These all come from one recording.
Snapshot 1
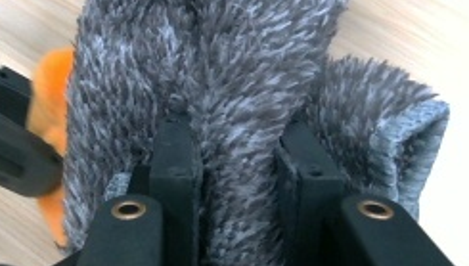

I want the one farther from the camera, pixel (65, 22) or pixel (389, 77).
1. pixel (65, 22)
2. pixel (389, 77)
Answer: 1
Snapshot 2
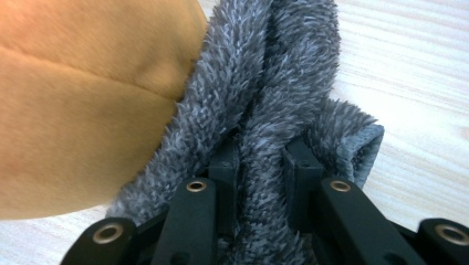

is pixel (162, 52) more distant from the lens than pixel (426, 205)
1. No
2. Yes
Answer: 1
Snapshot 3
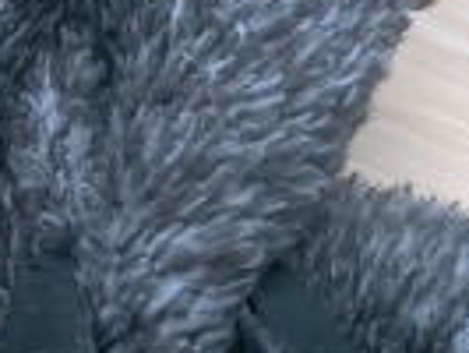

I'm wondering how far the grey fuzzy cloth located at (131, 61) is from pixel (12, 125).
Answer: 1.7 centimeters.
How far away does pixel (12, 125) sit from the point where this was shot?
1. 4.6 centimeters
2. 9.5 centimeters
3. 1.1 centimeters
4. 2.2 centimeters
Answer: 2
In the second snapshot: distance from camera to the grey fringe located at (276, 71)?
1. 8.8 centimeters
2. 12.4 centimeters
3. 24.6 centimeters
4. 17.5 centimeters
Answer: 1
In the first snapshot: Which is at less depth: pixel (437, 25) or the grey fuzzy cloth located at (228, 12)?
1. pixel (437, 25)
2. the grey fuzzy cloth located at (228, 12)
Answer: 2
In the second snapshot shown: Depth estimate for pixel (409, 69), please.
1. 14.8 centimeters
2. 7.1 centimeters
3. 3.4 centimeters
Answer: 1
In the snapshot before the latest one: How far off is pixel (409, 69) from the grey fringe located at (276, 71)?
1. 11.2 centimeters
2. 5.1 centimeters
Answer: 1
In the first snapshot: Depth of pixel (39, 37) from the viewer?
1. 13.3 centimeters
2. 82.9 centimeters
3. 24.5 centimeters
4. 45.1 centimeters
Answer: 3
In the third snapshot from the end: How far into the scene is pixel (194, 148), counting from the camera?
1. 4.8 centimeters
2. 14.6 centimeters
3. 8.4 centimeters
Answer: 3
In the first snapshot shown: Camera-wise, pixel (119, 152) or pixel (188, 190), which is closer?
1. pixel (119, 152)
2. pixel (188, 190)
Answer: 2
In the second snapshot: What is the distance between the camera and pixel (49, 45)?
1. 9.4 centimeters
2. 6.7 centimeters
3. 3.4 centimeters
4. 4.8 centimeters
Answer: 2
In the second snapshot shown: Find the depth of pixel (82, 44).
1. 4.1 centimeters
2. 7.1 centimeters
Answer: 2
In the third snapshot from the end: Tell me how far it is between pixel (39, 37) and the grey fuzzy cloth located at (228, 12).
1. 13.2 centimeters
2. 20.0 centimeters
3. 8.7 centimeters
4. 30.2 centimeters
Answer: 2
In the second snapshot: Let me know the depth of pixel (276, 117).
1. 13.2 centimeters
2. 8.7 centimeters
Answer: 2
